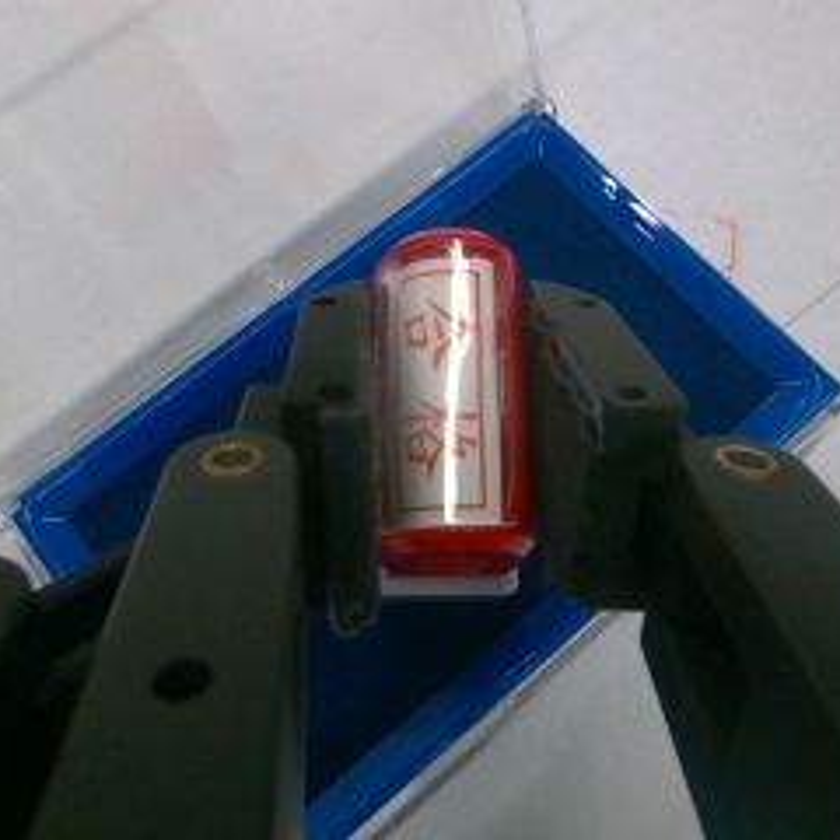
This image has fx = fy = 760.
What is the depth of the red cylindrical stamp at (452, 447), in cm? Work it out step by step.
True size ≈ 4.8 cm
Opposite edges: (446, 228), (457, 575)
Apparent size = √((457 − 446)² + (575 − 228)²) = 347 px
Depth = focal length × true size ÷ apparent size = 760 × 4.8 ÷ 347 = 10.5 cm
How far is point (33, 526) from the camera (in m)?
0.136
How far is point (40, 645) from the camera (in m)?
0.067
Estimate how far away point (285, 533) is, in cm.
6.9
